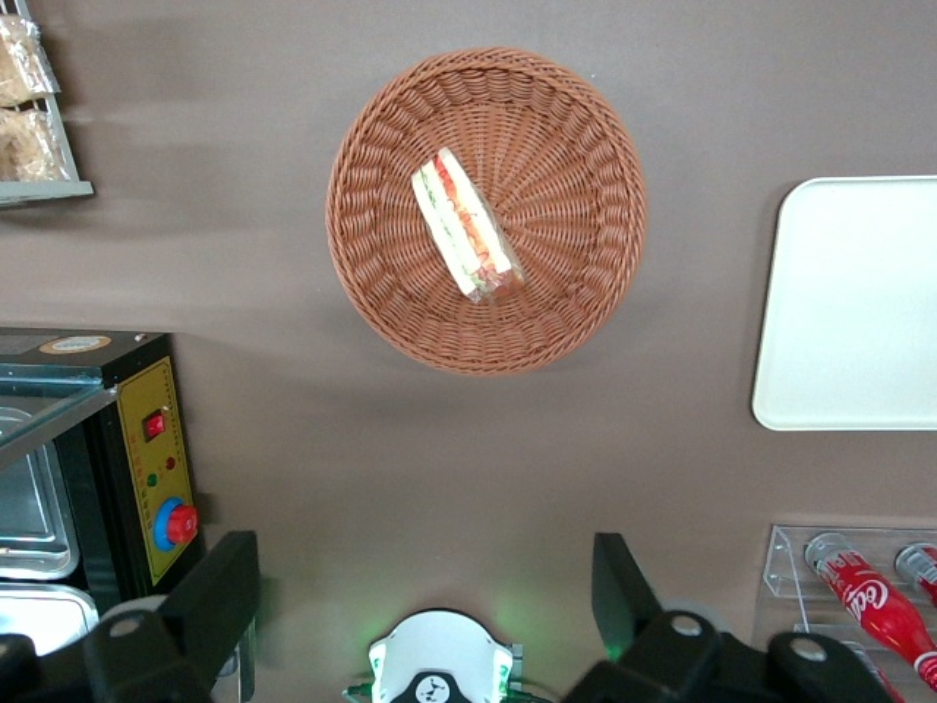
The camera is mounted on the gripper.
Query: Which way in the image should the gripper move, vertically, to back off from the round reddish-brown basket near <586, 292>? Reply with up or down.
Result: down
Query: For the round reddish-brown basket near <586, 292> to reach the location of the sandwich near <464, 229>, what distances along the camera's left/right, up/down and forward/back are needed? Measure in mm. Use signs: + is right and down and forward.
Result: (-119, -44, -81)
